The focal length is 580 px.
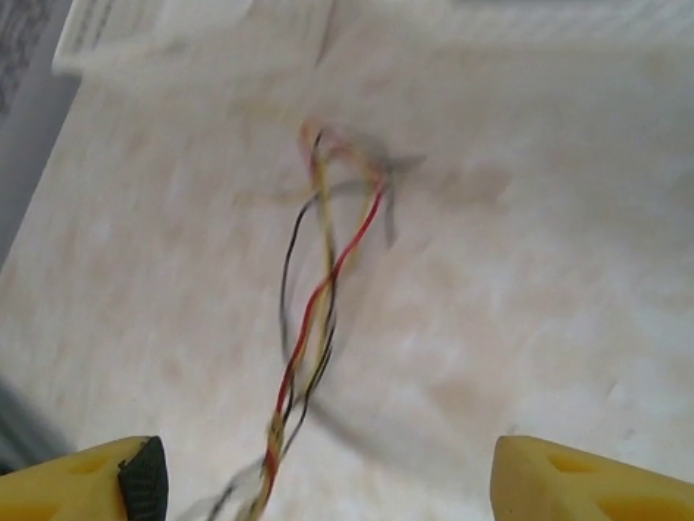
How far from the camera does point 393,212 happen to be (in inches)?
13.83

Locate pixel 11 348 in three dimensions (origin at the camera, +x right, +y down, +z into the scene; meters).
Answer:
(-0.337, 0.088, 0.564)

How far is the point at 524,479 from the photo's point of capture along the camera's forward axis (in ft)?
0.263

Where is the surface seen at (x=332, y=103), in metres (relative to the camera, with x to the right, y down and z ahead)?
(-0.011, -0.111, 0.404)

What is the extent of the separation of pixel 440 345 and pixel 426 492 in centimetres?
7.4

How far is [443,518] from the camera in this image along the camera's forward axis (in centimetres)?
28.6

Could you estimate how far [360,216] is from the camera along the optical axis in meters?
0.365

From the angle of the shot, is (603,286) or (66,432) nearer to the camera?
(603,286)

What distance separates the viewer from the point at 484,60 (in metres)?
0.343

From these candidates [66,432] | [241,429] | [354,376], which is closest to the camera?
[354,376]

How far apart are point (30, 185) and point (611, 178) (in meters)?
0.653

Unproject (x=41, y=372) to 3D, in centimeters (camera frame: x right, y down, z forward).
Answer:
(-28.1, 10.3, 52.0)

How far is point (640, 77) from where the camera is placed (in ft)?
0.949

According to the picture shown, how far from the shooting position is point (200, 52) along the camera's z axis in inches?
16.58

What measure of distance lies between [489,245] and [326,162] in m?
0.135

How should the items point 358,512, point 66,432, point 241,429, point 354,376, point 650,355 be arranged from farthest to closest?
point 66,432 → point 241,429 → point 354,376 → point 358,512 → point 650,355

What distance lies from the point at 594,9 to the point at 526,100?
6.5 centimetres

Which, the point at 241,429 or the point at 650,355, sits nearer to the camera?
the point at 650,355

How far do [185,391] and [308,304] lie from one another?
0.120 m

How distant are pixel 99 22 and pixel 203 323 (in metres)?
0.316

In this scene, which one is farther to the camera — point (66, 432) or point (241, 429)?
point (66, 432)

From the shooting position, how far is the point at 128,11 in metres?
0.546

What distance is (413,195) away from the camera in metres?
0.346
